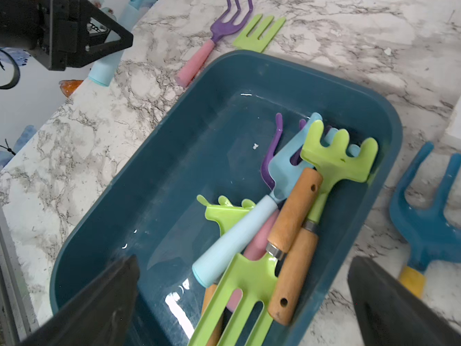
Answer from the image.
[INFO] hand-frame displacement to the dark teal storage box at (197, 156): 59 mm to the left, 80 mm down, 229 mm forward
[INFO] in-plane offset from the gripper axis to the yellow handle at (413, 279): 146 mm to the right, 94 mm down
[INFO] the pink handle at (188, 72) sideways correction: 91 mm to the left
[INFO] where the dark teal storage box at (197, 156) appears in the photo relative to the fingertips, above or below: Above
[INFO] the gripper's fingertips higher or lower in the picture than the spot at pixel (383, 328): Higher
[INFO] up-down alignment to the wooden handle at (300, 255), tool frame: 97 mm down
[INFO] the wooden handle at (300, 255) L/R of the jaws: Right
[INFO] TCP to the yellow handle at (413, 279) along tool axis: 63 mm
